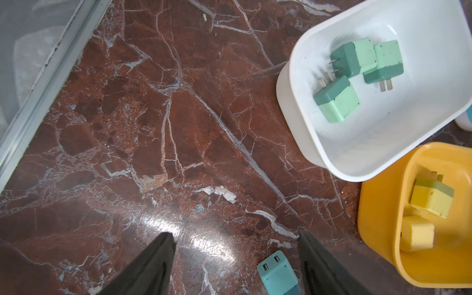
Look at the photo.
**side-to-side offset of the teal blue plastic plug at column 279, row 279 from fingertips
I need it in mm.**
It comes to 55 millimetres right.

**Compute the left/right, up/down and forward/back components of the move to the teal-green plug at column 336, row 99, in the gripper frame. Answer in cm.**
You'd move 13.1 centimetres right, 4.2 centimetres up and 15.3 centimetres forward.

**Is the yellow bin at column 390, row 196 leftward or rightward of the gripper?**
Right, that's it.

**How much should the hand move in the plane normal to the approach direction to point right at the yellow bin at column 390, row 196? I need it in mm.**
To center the yellow bin at column 390, row 196 on the tool axis, the gripper moves 188 millimetres right and 52 millimetres down.

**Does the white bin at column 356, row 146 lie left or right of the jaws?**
Right, judging by the image.

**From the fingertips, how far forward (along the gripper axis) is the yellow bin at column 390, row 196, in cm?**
Approx. 9.1 centimetres.

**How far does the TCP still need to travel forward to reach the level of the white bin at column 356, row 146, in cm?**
15.0 centimetres forward.

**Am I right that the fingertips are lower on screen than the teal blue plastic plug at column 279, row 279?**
No.

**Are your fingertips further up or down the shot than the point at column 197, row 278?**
In the shot, the fingertips appear further up.

